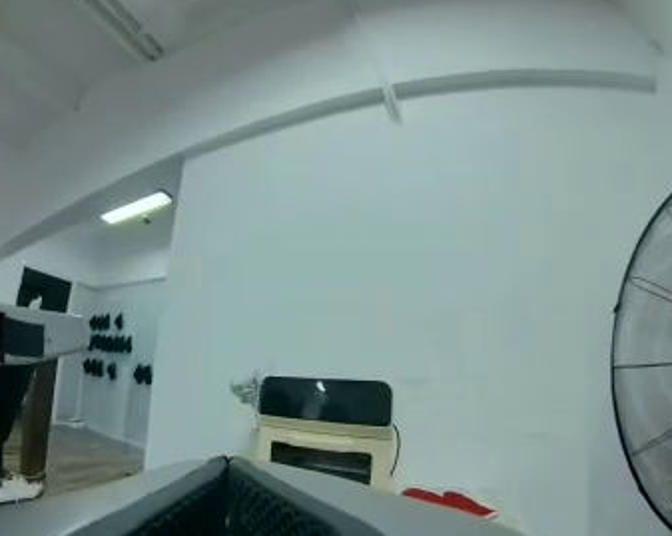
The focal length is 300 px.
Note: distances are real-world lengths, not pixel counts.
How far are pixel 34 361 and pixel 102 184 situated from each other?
6.557ft

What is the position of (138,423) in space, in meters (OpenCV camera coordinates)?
(-2.346, 1.931, 2.849)

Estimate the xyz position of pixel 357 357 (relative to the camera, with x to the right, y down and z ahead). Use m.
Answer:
(0.075, 0.273, 0.930)

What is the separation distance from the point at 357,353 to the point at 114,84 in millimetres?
2893

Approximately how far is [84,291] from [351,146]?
15.223 ft

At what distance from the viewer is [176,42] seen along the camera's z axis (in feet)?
6.017

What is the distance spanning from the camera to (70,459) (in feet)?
5.834

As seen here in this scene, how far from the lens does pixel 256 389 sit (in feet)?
2.384

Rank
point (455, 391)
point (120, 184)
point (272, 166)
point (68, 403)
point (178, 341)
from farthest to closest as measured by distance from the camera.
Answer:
point (68, 403) → point (120, 184) → point (272, 166) → point (178, 341) → point (455, 391)

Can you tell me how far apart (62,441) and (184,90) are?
388.4cm

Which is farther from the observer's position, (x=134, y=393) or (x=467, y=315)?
(x=134, y=393)

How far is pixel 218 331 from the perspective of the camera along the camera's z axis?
1052 mm

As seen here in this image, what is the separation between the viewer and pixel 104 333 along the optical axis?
3.435 metres

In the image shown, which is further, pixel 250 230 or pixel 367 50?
pixel 367 50

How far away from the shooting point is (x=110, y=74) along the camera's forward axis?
2.019 meters

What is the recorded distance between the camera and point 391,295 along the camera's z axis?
0.978 meters

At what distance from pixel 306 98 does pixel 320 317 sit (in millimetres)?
961

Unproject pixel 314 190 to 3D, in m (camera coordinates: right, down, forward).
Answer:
(-0.077, -0.299, 1.177)

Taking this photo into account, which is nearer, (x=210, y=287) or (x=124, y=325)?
(x=210, y=287)

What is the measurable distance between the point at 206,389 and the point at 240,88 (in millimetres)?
1484

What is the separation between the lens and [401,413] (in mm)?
850

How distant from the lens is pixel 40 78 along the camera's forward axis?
68.47 inches

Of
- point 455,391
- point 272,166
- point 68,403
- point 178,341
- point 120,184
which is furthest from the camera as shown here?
point 68,403
